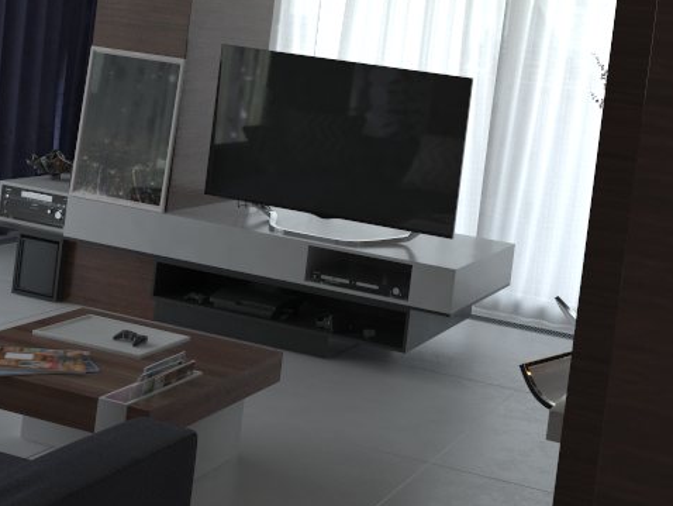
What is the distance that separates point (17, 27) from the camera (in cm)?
711

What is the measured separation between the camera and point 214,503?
12.8 ft

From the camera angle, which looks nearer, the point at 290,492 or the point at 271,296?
the point at 290,492

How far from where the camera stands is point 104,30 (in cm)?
584

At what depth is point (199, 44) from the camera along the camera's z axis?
5761mm

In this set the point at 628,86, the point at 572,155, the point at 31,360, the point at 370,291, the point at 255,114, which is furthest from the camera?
the point at 572,155

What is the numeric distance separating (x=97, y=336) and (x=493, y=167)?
2987 millimetres

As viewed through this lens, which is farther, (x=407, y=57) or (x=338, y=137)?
(x=407, y=57)

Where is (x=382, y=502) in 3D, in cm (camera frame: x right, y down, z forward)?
(15, 77, 405)

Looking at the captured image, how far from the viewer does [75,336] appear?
13.9ft

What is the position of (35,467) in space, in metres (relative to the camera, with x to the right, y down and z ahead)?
(-0.60, 0.42, 2.68)

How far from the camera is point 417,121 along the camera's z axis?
17.7 feet

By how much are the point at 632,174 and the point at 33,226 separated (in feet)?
13.9

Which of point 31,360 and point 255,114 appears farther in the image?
point 255,114

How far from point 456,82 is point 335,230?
95cm

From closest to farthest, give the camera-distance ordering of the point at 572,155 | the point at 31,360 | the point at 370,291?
1. the point at 31,360
2. the point at 370,291
3. the point at 572,155

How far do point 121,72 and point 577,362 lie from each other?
3.79 metres

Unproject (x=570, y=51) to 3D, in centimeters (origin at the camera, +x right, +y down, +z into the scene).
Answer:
(122, -104, 637)

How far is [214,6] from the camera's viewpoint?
19.1 feet

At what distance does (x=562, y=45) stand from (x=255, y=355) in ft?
9.87

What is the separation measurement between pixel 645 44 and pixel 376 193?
322 centimetres

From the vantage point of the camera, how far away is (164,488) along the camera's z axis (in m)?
2.92

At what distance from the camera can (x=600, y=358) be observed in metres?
2.46
